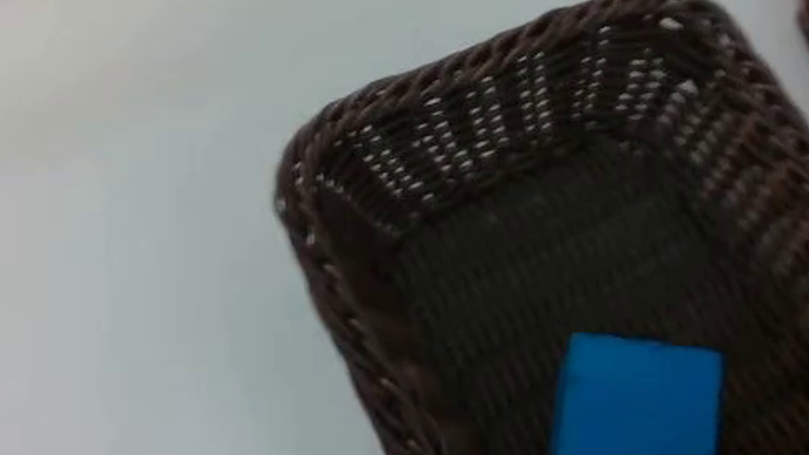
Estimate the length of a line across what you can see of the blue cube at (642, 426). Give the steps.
Physical size ≈ 5.3 cm
Edges: (554, 417), (719, 435)
Apparent size = √((719 − 554)² + (435 − 417)²) = 166 px
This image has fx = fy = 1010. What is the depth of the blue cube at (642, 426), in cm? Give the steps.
Distance from the camera = focal length × physical size / apparent size = 1010 × 5.3 / 166 = 32.2 cm
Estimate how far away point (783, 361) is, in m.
0.395
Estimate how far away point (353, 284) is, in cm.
36.4
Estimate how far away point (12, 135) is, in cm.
46.0
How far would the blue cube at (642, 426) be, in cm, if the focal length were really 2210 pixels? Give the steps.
Distance from the camera = focal length × physical size / apparent size = 2210 × 5.3 / 166 = 70.6 cm
